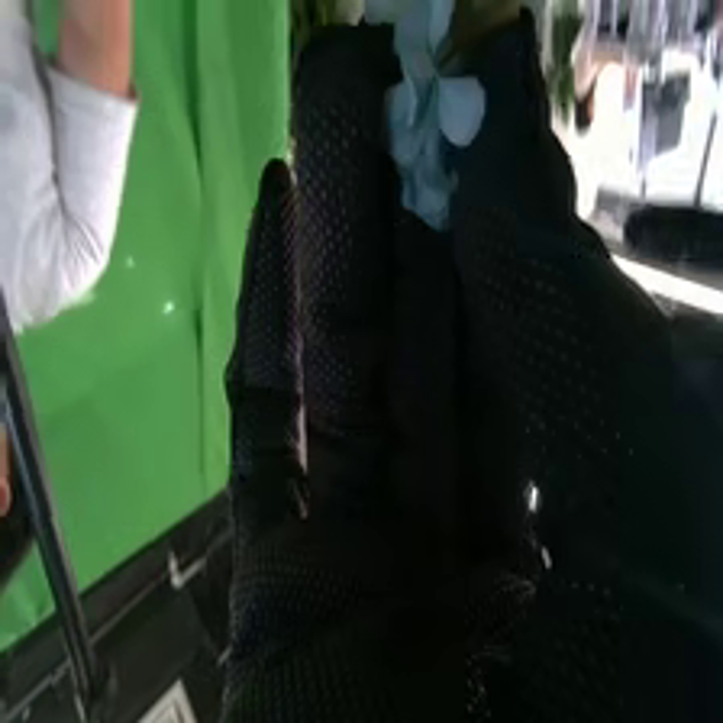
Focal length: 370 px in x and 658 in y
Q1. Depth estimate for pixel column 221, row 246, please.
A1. Around 138.8 cm.

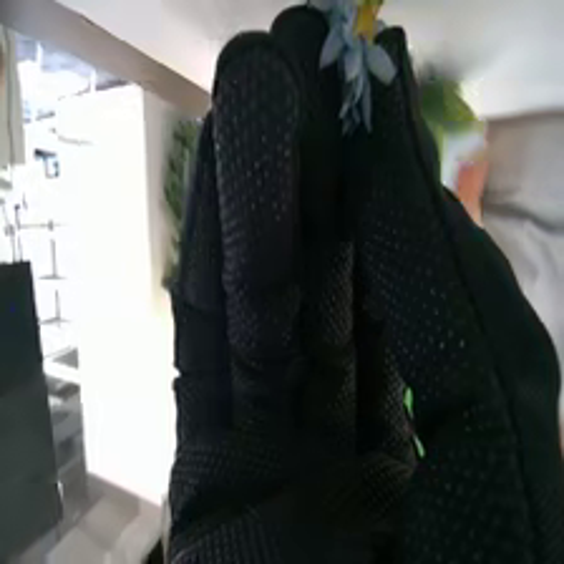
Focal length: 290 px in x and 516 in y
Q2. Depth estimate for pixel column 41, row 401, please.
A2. Around 63.6 cm.

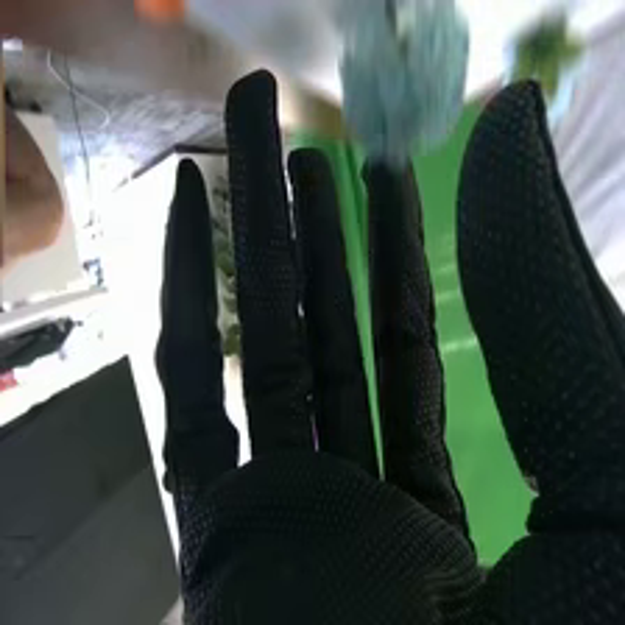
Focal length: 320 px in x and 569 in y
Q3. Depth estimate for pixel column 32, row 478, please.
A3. Around 56.8 cm.

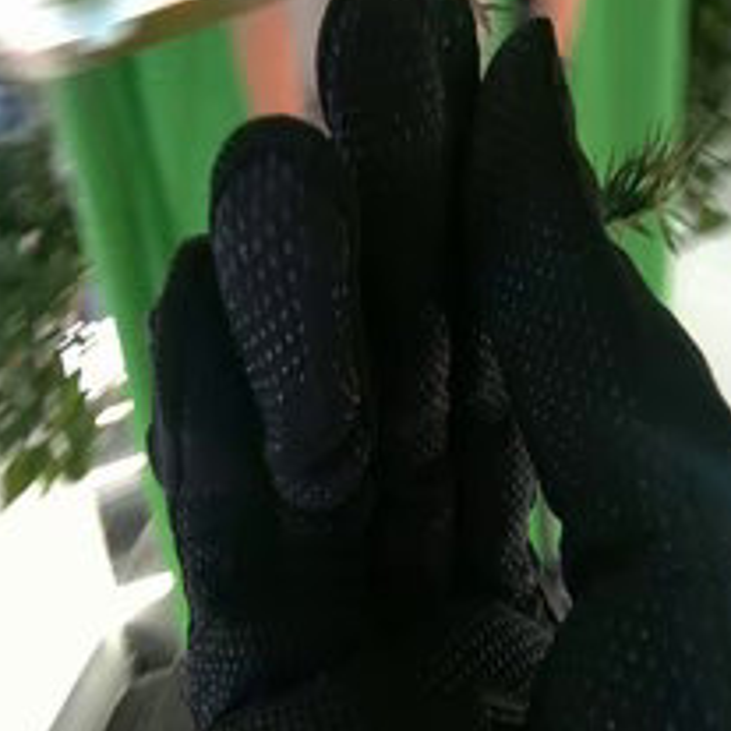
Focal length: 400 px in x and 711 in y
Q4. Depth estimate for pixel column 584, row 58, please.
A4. Around 129.8 cm.

